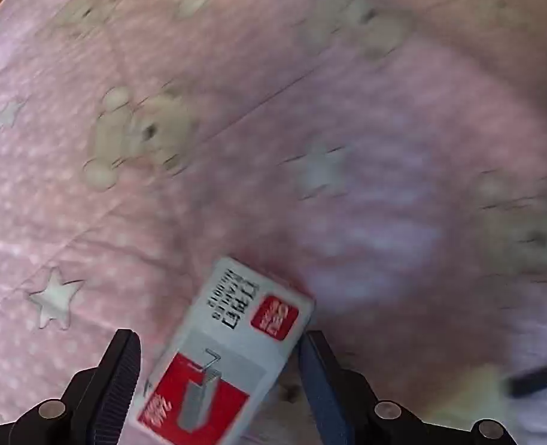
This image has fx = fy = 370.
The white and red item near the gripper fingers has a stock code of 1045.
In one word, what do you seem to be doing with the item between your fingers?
grasping
Compute the norm of the vector from pixel (67, 416) to the pink teddy-bear bedspread seen at (102, 217). [inches] No need to be exact. Write numbers in words.
Four inches
quick check: pixel (356, 386) or pixel (40, 279) closer to cam?
Pixel (356, 386)
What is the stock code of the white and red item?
1045
Say which is nearer to the lens: pixel (67, 416) or pixel (0, 386).
Pixel (67, 416)
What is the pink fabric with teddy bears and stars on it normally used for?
covering a bed
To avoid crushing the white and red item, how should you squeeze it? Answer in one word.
gently
